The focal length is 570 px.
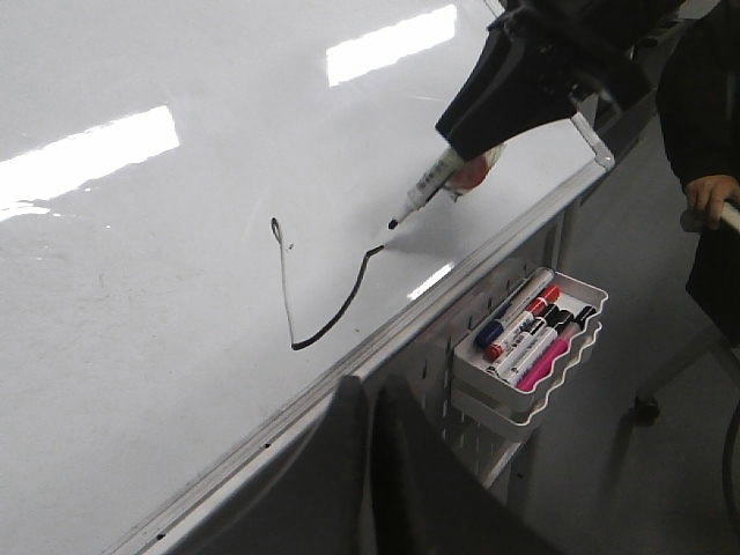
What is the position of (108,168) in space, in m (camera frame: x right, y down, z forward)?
(-0.142, -0.047, 0.311)

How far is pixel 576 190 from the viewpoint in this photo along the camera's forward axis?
54.5 cm

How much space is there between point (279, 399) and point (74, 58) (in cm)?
22.3

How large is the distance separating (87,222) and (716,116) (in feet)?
3.190

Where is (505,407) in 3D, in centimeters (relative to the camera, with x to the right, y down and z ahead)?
(13.0, 14.7, 55.1)

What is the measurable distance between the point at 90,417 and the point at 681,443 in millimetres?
1496

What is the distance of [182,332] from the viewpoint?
0.299 meters

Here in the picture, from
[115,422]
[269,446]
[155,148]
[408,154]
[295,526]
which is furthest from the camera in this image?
[408,154]

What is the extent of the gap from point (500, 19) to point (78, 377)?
30.5 cm

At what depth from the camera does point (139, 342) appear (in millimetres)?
286

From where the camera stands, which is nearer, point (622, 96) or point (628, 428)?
point (622, 96)

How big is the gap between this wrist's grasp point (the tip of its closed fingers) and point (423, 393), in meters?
0.440

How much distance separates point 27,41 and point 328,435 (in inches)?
12.73

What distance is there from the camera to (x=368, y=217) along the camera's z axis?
0.397 m

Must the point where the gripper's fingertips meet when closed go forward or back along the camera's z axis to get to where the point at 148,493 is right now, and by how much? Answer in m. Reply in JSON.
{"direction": "forward", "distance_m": 0.147}

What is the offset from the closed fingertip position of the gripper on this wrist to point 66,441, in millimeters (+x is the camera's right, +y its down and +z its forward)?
(-134, 50, 138)

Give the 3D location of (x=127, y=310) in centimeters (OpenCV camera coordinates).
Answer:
(-12.2, 2.8, 28.9)

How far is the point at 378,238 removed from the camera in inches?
15.55

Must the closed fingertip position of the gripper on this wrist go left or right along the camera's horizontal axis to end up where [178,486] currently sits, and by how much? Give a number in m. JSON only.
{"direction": "left", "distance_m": 0.090}

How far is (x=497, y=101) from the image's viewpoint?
33.5cm

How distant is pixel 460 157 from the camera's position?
35.7 centimetres

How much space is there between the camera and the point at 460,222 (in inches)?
17.55

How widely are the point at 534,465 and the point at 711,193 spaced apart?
723mm

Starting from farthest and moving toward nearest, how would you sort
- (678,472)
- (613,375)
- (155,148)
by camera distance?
1. (613,375)
2. (678,472)
3. (155,148)

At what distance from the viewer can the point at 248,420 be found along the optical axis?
0.981 feet

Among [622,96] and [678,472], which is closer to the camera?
[622,96]
